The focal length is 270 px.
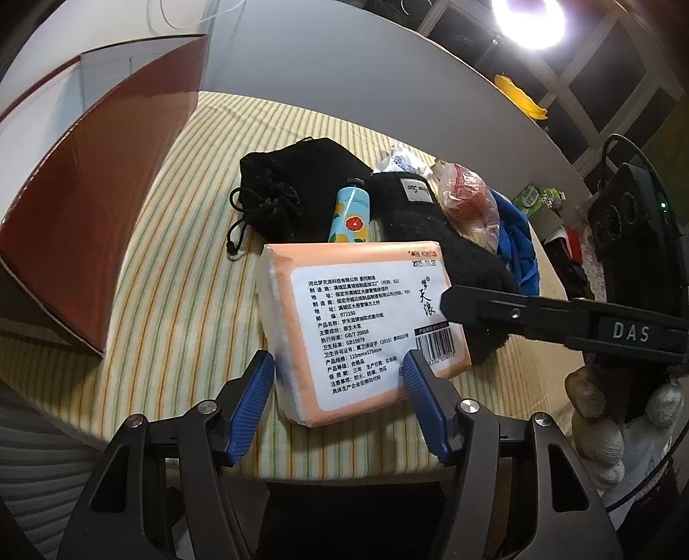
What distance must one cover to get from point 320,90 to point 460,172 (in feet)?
1.603

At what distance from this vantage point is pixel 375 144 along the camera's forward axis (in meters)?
0.317

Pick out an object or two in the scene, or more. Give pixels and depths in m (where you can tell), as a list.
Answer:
- blue hand-cream tube (351, 211): 0.175 m
- black drawstring pouch (284, 194): 0.155 m
- open red-brown box (91, 203)
- black glove (435, 237)
- orange tissue pack (362, 328): 0.116 m

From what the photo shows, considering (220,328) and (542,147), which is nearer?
(220,328)

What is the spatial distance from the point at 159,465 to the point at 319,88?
0.732 metres

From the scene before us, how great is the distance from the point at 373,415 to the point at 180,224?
0.586 ft

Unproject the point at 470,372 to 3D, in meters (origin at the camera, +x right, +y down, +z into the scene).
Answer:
(0.105, 0.069, 0.187)

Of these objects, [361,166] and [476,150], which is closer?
[361,166]

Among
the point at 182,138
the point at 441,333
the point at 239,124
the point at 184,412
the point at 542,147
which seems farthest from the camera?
the point at 542,147

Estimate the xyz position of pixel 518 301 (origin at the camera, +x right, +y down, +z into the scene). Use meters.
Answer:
(0.083, 0.007, 0.104)

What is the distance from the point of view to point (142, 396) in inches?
3.96

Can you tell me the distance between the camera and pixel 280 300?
4.24 inches

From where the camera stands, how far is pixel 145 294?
127mm

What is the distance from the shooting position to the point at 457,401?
0.078 m

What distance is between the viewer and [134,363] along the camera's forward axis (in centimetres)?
10.6

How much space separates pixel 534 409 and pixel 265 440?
25.6 cm

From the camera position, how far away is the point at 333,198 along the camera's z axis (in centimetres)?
18.7

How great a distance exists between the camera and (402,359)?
0.395 ft
